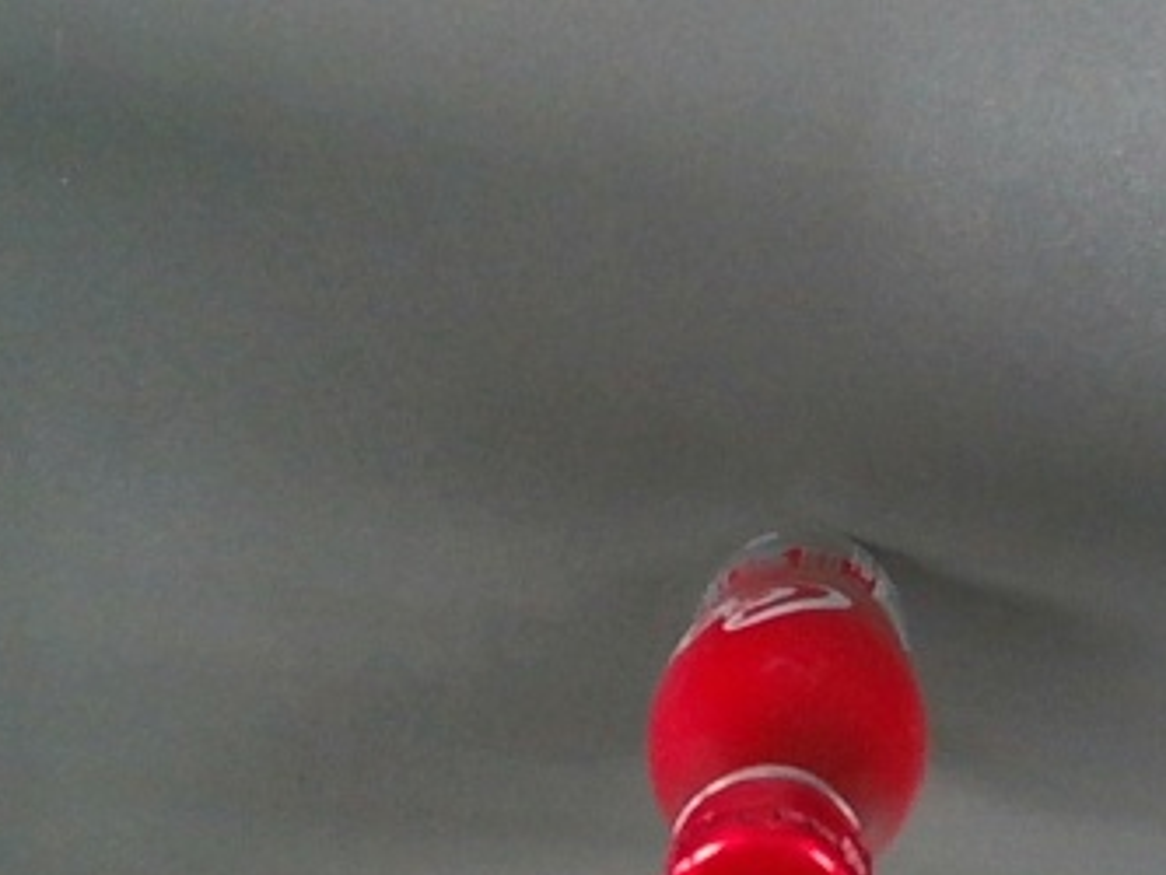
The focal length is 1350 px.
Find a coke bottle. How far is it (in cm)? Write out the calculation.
Position in the image: (786, 712)
Edge pixels: (651, 782), (923, 759)
Apparent size = sqrt((923 - 651)^2 + (782 - 759)^2) = 273 px
Physical size: about 4.6 cm
Distance = focal length * physical size / apparent size = 1350 * 4.6 / 273 = 22.7 cm
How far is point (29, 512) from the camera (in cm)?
35.8
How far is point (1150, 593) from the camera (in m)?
0.355
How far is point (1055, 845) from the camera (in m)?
0.363
